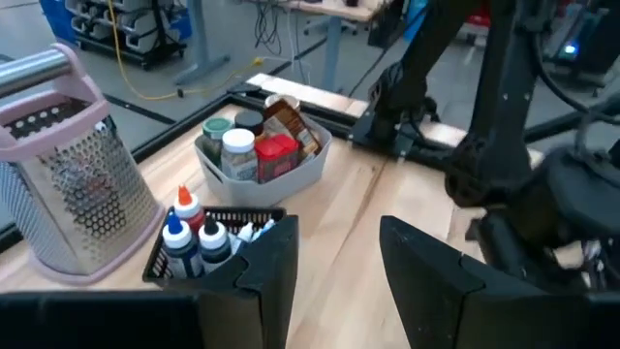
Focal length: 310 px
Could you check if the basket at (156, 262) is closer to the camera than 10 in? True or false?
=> False
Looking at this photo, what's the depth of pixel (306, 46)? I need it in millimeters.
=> 3450 mm
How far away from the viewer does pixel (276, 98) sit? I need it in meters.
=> 0.524 m
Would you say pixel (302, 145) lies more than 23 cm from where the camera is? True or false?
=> True
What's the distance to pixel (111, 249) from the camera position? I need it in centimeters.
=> 39.8 cm
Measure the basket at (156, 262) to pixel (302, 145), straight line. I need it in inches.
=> 10.8 in
